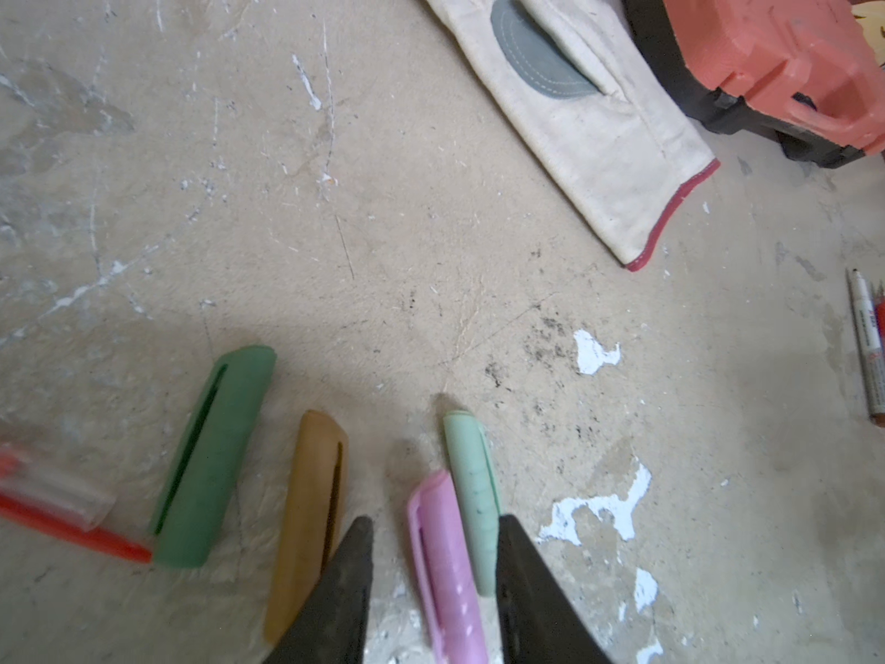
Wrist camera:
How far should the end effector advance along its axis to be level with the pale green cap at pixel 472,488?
31 millimetres.
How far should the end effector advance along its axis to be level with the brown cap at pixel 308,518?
11 millimetres.
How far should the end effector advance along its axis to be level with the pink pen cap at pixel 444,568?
12 millimetres.
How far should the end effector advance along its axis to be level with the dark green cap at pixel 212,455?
15 millimetres.
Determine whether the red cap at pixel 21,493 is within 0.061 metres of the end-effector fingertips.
No.
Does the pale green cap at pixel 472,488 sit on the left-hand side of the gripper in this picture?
No.
